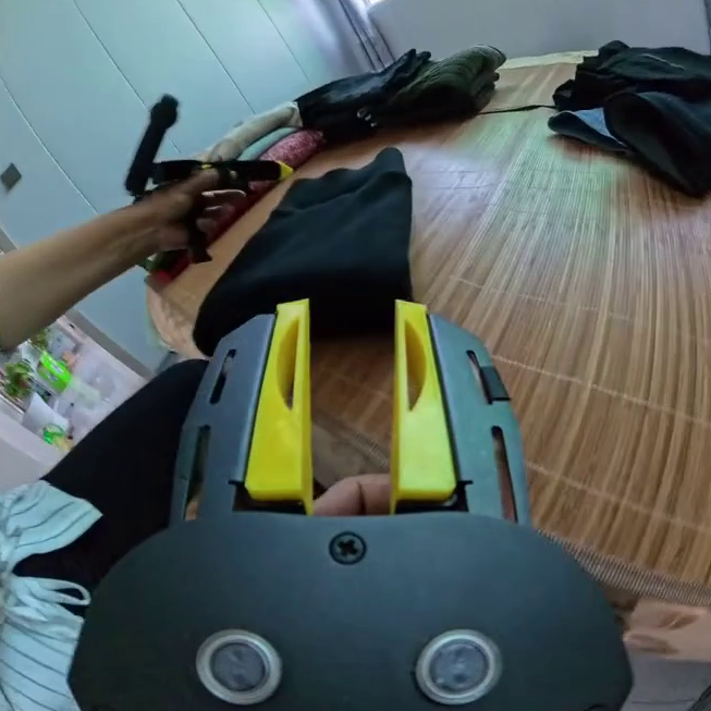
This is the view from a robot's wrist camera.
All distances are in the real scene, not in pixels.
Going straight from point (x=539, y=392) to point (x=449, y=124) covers 791 millimetres.
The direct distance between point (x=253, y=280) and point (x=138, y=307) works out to 1789 millimetres.
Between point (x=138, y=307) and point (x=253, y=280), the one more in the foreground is point (x=253, y=280).
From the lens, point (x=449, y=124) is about 654 millimetres away.
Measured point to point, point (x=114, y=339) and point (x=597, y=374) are 2220 millimetres apart.
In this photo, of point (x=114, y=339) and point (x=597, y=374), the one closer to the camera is point (x=597, y=374).
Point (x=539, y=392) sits 221 millimetres from the camera.
